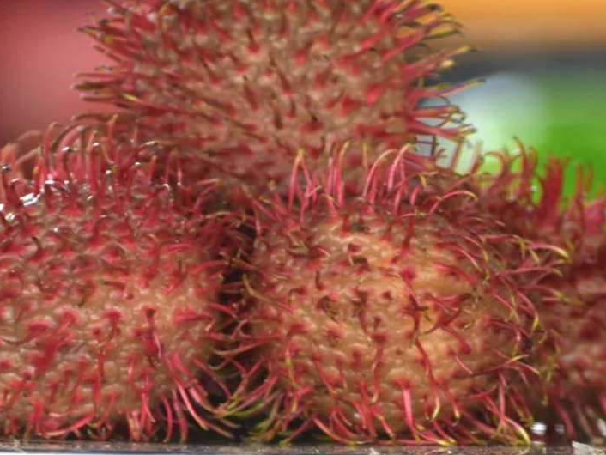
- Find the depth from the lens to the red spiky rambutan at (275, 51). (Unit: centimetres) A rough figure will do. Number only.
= 34
